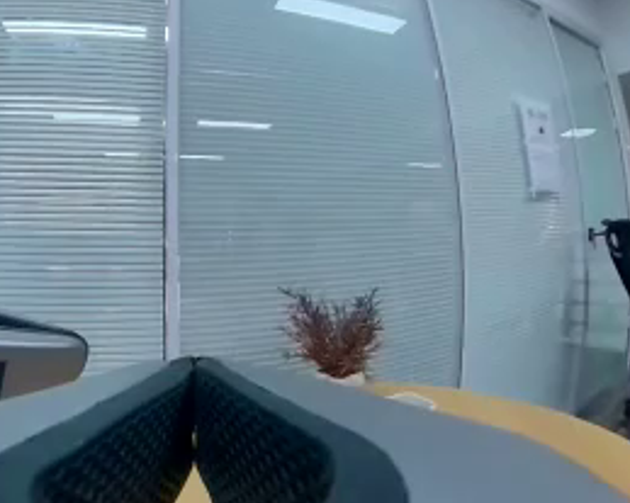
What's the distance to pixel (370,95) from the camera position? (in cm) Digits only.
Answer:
122.3
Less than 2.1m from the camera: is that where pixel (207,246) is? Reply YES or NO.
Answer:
YES
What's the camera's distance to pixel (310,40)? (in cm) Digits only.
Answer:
110.9
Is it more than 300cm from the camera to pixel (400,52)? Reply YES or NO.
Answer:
NO
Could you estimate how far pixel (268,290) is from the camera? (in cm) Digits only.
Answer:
105.9
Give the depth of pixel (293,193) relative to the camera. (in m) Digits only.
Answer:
1.086
